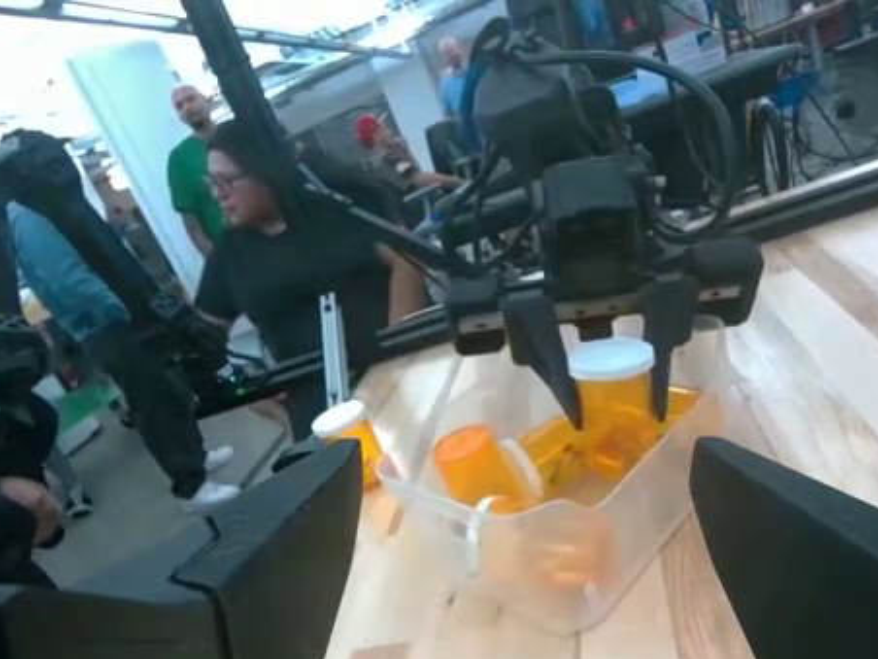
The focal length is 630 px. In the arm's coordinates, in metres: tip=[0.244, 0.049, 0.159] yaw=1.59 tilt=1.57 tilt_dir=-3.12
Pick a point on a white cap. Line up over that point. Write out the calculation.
White cap: at (608, 364)
Where the gripper would land: below the image
Error right in the image ≈ 0.037 m
Error up in the image ≈ 0.209 m
Image right, in the arm's axes = (cos(yaw), sin(yaw)) = (cos(1.59), sin(1.59)) = (-0.019, 1.000)
Image up, in the arm's axes = (-sin(yaw), cos(yaw)) = (-1.000, -0.019)
Move = error right · image right + error up · image up = 0.037 · (-0.019, 1.000) + 0.209 · (-1.000, -0.019) = (-0.210, 0.033) m
Goal = tip + move = (0.244, 0.049) + (-0.210, 0.033) = (0.034, 0.082) m
Distance to move = √((-0.210)² + 0.033²) = 0.213 m
Lined up before the move (within 0.02 m)? 0.213 ≥ 0.02, so no
